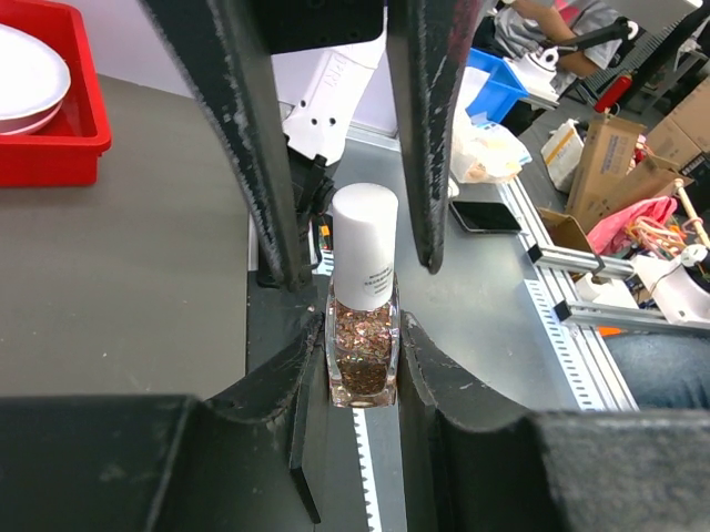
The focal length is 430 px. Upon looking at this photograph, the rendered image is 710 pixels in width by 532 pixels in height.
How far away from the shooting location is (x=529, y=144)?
324.3cm

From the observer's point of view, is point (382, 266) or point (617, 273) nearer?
point (382, 266)

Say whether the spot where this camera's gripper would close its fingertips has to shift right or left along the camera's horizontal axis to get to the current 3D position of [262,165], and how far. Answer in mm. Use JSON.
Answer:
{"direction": "left", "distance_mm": 23}

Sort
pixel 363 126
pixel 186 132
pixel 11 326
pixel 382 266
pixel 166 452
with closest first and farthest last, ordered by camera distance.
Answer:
pixel 166 452 → pixel 382 266 → pixel 11 326 → pixel 186 132 → pixel 363 126

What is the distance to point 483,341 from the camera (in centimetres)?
62.1

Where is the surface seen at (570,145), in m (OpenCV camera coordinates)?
(1.436, -0.827, 2.941)

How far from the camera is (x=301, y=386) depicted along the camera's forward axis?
8.7 centimetres

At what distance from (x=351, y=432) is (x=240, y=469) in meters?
0.433

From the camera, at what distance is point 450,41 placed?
0.291 ft

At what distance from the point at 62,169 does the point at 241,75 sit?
502 mm

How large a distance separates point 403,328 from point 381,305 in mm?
16

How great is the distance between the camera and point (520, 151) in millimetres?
941

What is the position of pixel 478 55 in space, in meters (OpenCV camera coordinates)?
(0.276, -0.494, 1.007)

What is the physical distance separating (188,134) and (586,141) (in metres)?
2.681

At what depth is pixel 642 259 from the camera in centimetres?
90.0

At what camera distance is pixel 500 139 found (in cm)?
92.6

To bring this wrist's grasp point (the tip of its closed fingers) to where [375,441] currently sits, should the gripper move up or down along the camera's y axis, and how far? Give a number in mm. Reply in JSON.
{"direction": "down", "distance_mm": 169}

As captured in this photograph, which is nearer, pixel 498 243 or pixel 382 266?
pixel 382 266

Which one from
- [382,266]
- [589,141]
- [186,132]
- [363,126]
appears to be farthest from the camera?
[589,141]

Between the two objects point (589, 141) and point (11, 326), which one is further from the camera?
point (589, 141)

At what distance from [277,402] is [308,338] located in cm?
4.2

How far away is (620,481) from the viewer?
30 millimetres

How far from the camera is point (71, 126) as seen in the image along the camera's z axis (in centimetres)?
54.8

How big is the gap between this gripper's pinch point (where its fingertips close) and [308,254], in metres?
0.429

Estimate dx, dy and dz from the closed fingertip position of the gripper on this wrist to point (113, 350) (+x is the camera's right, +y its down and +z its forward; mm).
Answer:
(-240, 62, 267)

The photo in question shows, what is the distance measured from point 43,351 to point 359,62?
401 mm

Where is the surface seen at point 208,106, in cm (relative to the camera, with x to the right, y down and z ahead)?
(-3.2, -3.4, 9.1)
